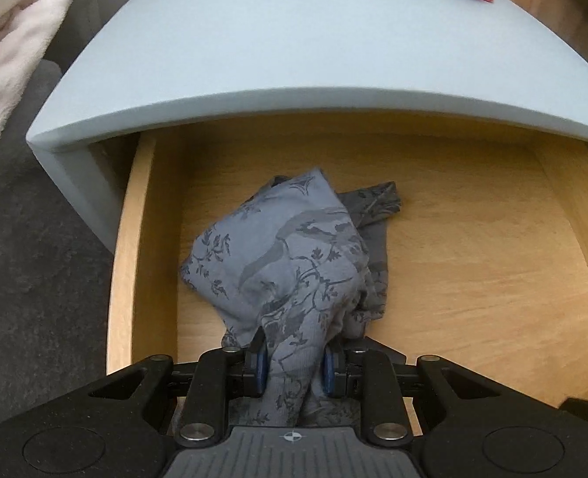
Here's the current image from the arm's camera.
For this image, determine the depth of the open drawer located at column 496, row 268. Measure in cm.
About 22.9 cm.
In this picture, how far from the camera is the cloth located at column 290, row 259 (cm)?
About 12.8 cm.
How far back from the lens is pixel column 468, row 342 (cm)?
About 20.4 cm.
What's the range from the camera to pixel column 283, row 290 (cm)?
About 12.5 cm.
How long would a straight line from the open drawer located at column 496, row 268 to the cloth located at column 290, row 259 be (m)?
About 0.193 m.
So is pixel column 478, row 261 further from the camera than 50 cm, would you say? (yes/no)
No.
